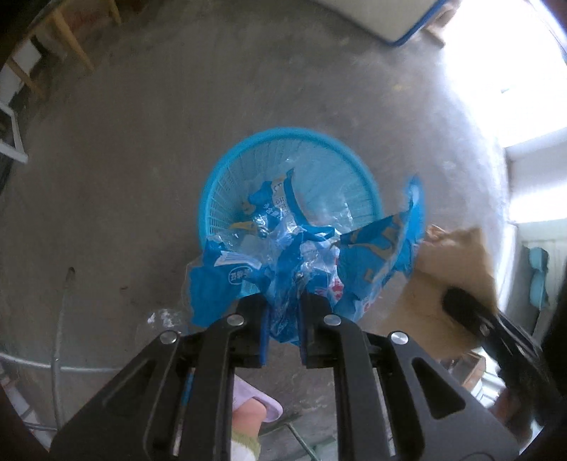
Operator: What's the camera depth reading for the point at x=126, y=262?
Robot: It's 296 mm away.
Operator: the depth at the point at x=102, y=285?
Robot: 282 mm.
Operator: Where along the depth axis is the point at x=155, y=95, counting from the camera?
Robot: 326 mm from the camera.
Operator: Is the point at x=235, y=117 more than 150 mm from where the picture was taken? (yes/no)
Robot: Yes.
